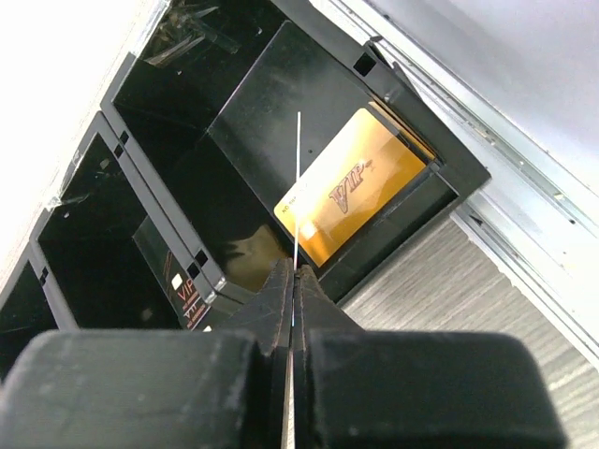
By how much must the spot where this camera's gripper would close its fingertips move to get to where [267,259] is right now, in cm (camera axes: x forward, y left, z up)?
(5.4, 1.6, -0.2)

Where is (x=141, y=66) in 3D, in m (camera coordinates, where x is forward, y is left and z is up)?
(0.199, 0.087, 0.086)

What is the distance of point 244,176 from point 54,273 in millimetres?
144

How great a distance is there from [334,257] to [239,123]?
0.430 ft

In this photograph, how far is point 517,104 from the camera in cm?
17.8

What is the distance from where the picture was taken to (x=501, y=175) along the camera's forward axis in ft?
0.60

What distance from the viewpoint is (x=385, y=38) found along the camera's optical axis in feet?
0.70

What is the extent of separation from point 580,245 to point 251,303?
0.16m

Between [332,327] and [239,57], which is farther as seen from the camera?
[239,57]

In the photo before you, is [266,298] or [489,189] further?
[489,189]

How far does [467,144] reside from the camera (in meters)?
0.19

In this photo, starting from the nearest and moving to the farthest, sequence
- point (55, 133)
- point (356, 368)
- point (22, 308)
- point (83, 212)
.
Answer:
point (356, 368), point (83, 212), point (22, 308), point (55, 133)

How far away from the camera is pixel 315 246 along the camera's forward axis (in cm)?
21.4

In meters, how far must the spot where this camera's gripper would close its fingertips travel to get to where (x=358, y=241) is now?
0.04

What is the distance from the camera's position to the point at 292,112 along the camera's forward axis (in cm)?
23.8

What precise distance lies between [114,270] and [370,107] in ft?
0.72

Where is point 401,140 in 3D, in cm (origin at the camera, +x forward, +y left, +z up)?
(19.3, -5.3, 4.4)

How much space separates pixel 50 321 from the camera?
32.9 centimetres

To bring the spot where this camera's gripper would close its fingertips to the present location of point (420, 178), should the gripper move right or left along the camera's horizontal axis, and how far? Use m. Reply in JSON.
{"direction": "right", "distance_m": 0.054}

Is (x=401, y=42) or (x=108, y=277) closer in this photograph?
(x=401, y=42)

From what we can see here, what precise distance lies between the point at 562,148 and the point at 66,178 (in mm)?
280

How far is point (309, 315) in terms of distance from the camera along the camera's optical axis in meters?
0.09

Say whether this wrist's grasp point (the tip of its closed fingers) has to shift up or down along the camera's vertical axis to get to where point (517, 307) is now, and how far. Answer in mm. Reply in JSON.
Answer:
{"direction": "down", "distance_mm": 23}

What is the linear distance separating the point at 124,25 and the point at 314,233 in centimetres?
29.5

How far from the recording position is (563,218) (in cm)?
17.0

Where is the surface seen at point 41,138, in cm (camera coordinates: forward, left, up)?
(40.7, 29.1, 9.6)

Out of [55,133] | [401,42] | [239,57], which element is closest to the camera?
[401,42]
